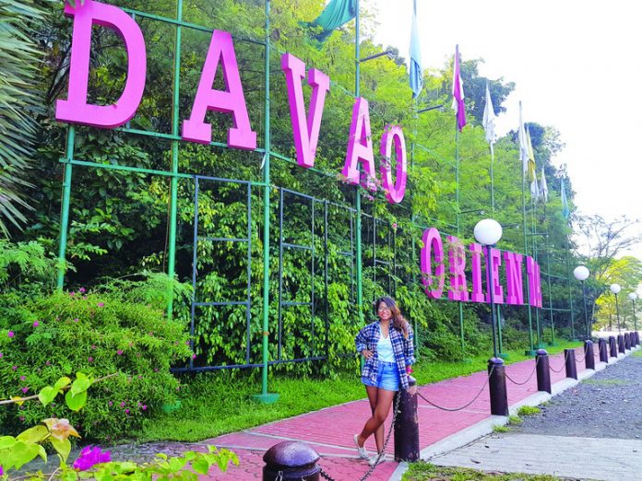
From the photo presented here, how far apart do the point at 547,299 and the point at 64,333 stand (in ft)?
89.4

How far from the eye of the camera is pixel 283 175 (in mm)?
9844

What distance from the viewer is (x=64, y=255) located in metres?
6.27

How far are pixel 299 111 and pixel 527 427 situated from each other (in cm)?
612

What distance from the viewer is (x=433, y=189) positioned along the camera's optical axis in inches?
490

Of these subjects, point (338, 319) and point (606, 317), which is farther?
point (606, 317)

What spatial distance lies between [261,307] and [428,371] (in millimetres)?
5573

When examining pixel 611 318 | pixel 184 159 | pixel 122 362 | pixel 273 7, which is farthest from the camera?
pixel 611 318

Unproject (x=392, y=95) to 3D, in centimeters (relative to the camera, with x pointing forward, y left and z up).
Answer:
(1342, -196, 398)

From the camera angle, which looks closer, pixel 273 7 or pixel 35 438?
pixel 35 438

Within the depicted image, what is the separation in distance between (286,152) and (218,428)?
22.4 ft

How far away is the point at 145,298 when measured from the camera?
6.38 m

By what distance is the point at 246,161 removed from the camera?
32.7ft

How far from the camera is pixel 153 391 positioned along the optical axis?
5.59 meters

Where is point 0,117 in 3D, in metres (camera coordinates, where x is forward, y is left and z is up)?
(6.21, 4.07, 1.56)

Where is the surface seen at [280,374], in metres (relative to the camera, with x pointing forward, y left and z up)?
(8.98, 0.74, -2.46)

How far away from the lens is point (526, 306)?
26.4 meters

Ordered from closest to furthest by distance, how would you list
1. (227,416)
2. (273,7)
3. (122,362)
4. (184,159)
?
1. (122,362)
2. (227,416)
3. (184,159)
4. (273,7)

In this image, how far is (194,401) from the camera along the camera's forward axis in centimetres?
723

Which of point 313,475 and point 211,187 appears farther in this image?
point 211,187

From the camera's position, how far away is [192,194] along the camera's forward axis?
8633mm

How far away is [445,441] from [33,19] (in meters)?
8.11

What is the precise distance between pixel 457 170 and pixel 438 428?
11.3 meters
